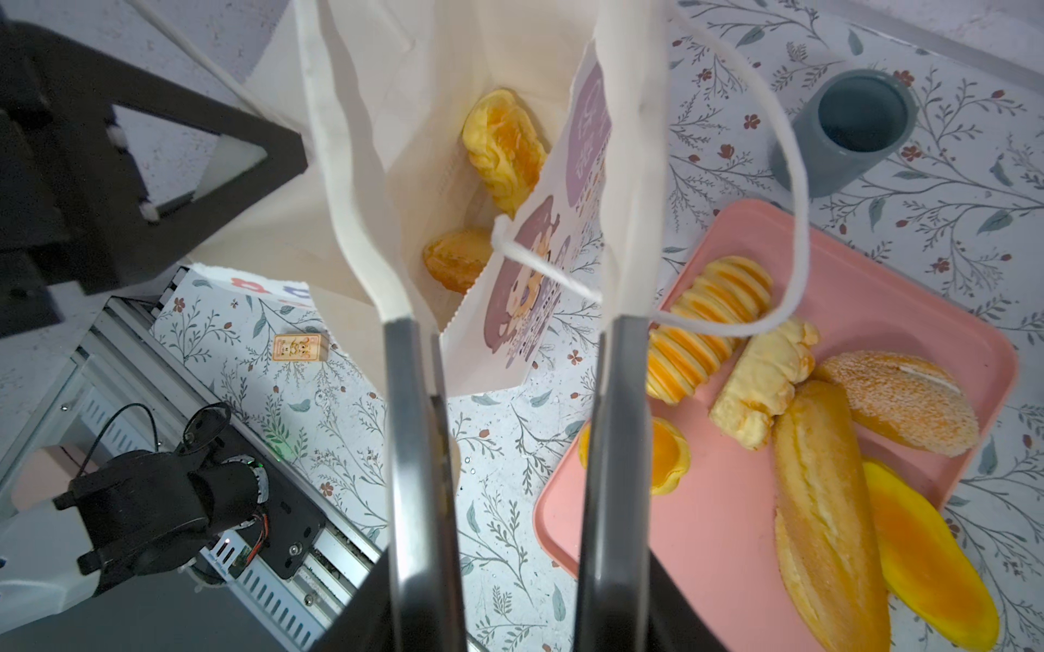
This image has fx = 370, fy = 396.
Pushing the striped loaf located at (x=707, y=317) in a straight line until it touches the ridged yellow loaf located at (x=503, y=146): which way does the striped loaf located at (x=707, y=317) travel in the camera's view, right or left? left
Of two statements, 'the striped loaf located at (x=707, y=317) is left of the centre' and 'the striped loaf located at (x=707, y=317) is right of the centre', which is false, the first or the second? the first
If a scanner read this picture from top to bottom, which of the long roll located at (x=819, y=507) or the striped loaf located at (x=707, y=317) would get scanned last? the long roll
